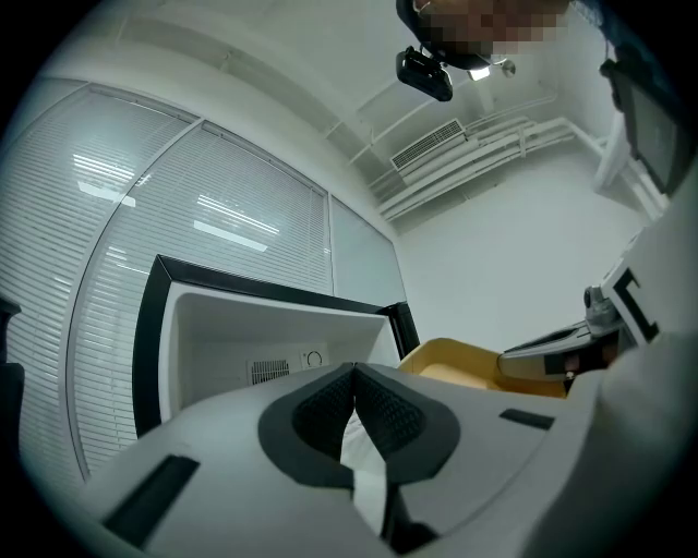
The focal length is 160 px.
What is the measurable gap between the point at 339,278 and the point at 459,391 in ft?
3.35

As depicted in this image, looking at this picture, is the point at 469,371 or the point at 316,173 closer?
the point at 469,371

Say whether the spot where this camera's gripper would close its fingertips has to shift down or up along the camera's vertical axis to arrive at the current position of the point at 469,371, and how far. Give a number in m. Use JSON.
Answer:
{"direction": "down", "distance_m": 0.056}

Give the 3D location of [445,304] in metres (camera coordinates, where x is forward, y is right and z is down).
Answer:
(1.600, 0.987, 0.242)

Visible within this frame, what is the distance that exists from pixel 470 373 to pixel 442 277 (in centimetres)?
178.7

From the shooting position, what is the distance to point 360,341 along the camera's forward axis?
0.40m

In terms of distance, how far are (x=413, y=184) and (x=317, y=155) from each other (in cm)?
117.3

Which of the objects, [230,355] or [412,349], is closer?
[230,355]

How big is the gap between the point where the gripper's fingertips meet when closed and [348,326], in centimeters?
22.1

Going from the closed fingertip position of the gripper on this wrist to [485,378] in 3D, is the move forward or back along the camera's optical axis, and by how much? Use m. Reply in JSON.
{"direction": "forward", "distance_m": 0.036}

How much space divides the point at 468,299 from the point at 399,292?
717mm

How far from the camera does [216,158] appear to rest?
635 mm

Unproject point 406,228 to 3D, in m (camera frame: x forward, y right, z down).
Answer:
(2.266, 0.787, -0.774)

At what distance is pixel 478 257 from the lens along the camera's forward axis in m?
1.52

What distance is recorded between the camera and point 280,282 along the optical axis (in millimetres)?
743

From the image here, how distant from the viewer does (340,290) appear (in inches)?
41.00

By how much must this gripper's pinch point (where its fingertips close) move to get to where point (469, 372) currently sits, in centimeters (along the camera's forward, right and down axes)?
(5.2, 13.5, 5.7)

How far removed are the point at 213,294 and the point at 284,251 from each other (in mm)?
750

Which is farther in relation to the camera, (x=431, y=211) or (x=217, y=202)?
(x=431, y=211)

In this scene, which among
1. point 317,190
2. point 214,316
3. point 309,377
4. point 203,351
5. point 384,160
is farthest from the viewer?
point 384,160

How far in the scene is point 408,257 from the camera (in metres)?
2.08

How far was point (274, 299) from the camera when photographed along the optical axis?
6.82 inches

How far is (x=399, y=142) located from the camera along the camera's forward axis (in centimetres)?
184.0

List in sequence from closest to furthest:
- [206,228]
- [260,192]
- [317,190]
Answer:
[206,228] → [260,192] → [317,190]

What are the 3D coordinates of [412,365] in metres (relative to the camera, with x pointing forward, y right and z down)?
(0.179, 0.073, 0.100)

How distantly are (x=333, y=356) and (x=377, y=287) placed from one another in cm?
103.3

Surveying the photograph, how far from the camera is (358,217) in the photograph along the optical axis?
63.99 inches
